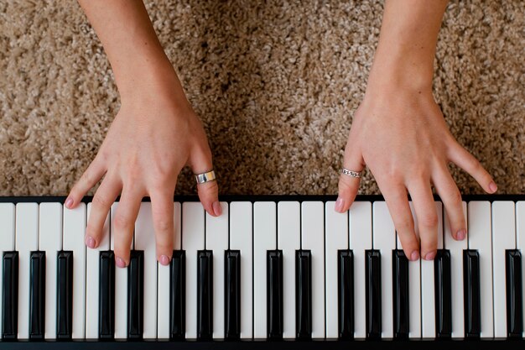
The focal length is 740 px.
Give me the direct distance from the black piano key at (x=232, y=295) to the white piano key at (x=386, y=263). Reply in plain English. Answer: The vector from the black piano key at (x=232, y=295) to the white piano key at (x=386, y=263) has a length of 16 cm.
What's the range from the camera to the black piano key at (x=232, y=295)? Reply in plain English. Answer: The distance from the camera to the black piano key at (x=232, y=295) is 73 cm.
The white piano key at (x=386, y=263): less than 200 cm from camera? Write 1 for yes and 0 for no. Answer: 1
